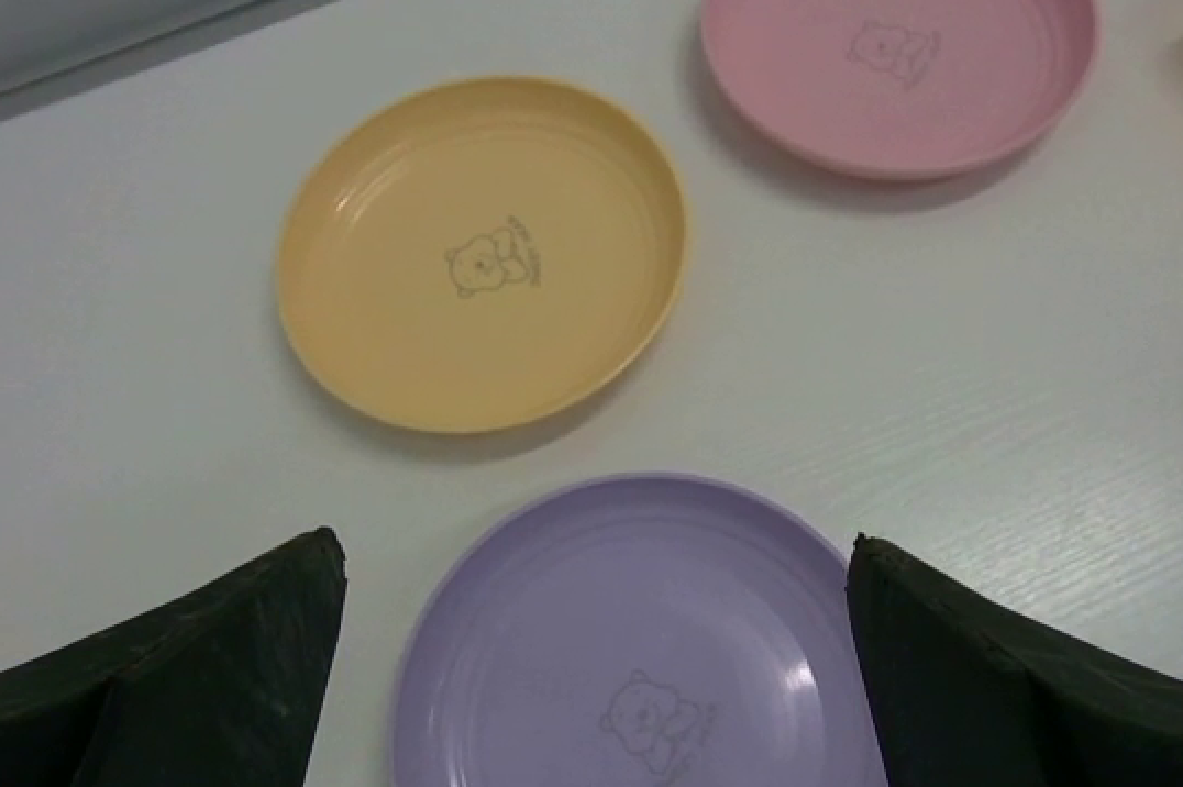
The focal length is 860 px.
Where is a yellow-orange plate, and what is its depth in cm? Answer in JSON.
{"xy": [482, 251], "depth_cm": 42.6}
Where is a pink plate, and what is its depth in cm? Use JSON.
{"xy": [896, 42], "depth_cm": 45.5}
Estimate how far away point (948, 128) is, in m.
0.431
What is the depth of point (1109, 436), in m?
0.371
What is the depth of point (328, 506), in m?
0.387
